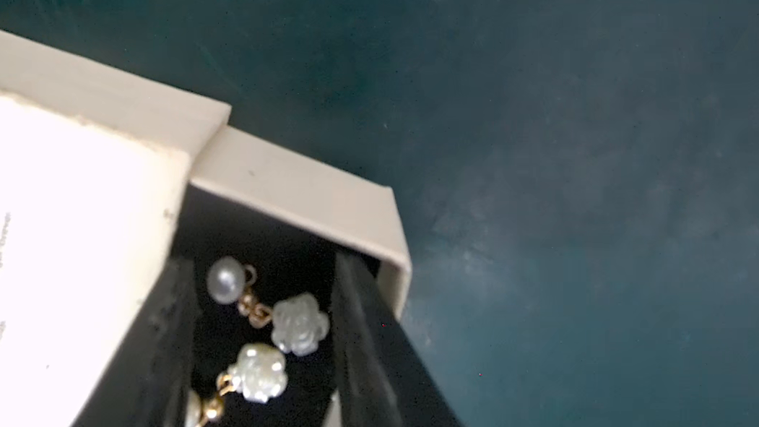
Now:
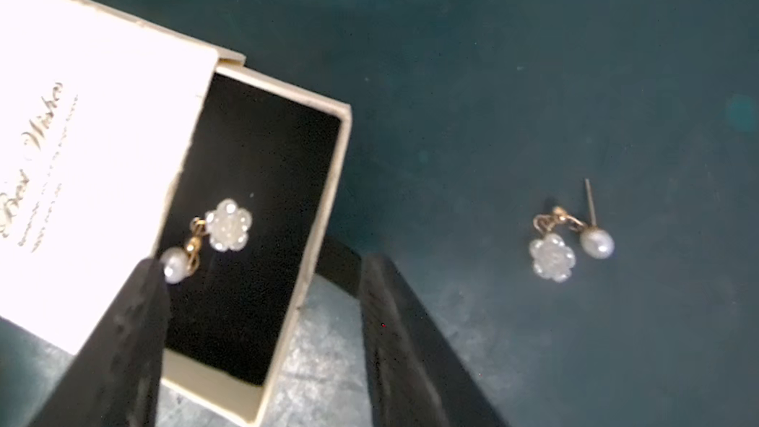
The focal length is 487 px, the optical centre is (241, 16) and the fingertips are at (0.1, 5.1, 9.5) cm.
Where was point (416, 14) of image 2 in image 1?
[447, 40]
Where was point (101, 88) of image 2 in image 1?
[38, 207]
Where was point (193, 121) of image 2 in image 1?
[162, 248]
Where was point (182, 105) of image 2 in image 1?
[145, 227]
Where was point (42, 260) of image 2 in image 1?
out of view
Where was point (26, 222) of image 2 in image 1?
out of view
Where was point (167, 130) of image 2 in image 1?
[128, 259]
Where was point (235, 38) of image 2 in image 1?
[216, 80]
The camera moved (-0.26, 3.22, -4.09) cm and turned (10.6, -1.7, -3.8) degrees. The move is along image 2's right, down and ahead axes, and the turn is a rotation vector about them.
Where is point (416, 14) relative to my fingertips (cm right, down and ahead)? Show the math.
Same point in image 1: (447, 40)
Lens distortion: small
Corrected for the turn = (447, 40) rotated by (-10.6, 1.7, 3.8) degrees = (466, 148)
Parallax in y = 148 - 14 = 134 px
Pixels from centre = 148 - 16 = 132 px
Depth = (focal length * move down - pixels from centre * move ahead) / parallax = (487 * 3.22 - 132 * (-4.09)) / 134 = (1568.14 - (-539.88)) / 134 = 2108.02 / 134 = 15.7 cm
Right of the camera = (x - centre x) * depth / focal length = (416 - 241) * 15.7 / 487 = 5.6 cm
Down from the camera = (y - centre y) * depth / focal length = (14 - 16) * 15.7 / 487 = -0.1 cm
From the fingertips = (right, down, depth) - fingertips = (5.6, -0.1, 15.7) - (0.1, 5.1, 9.5) = (5.5, -5.2, 6.2) cm
Between the fingers? no
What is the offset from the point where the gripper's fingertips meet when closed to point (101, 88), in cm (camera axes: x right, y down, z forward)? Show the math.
Same point in image 1: (38, 207)
Lens distortion: small
Corrected for the turn = (38, 207) rotated by (-10.6, 1.7, 3.8) degrees = (20, 302)
Parallax in y = 302 - 88 = 214 px
Pixels from centre = 302 - 16 = 286 px
Depth = (focal length * move down - pixels from centre * move ahead) / parallax = (487 * 3.22 - 286 * (-4.09)) / 214 = (1568.14 - (-1169.74)) / 214 = 2737.88 / 214 = 12.8 cm
Right of the camera = (x - centre x) * depth / focal length = (101 - 241) * 12.8 / 487 = -3.7 cm
Down from the camera = (y - centre y) * depth / focal length = (88 - 16) * 12.8 / 487 = 1.9 cm
From the fingertips = (right, down, depth) - fingertips = (-3.7, 1.9, 12.8) - (0.1, 5.1, 9.5) = (-3.8, -3.2, 3.3) cm
Between the fingers? no
